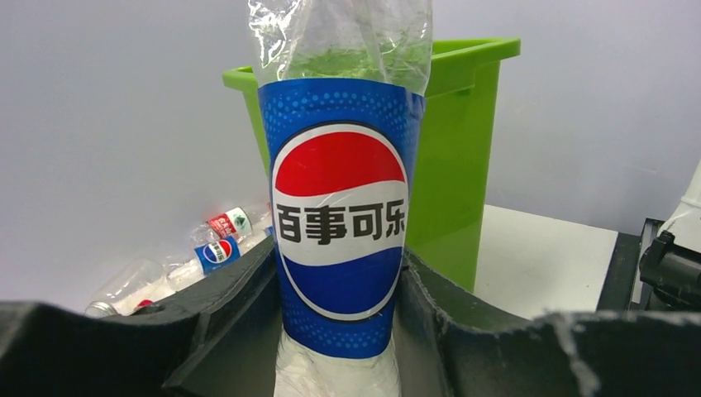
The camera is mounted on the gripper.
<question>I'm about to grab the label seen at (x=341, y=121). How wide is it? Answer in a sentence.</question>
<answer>The width of the label seen at (x=341, y=121) is 3.8 cm.</answer>
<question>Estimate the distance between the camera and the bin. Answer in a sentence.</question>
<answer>The depth of the bin is 46.6 cm.</answer>
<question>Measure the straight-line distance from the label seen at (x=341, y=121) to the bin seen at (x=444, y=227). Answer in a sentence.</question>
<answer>A straight line from the label seen at (x=341, y=121) to the bin seen at (x=444, y=227) would be 40.2 cm long.</answer>
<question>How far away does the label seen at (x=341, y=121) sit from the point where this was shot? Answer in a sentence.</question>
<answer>By my estimate, the label seen at (x=341, y=121) is 8.8 cm from the camera.</answer>
